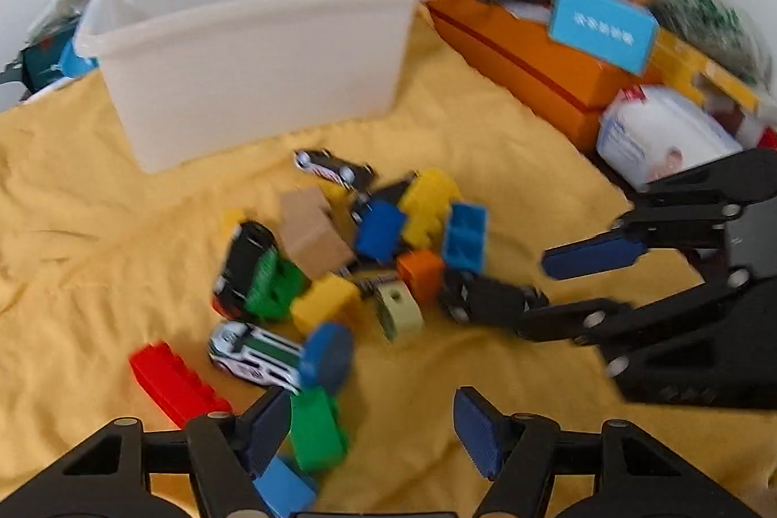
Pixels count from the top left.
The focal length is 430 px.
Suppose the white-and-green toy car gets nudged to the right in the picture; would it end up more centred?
Yes.
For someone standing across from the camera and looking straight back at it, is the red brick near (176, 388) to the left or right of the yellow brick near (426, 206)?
Right.
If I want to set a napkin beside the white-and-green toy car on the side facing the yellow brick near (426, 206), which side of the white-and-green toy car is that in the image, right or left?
Right.
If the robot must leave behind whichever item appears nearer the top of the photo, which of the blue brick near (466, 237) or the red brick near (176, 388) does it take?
The red brick.
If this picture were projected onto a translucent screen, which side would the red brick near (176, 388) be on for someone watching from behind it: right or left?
Right.
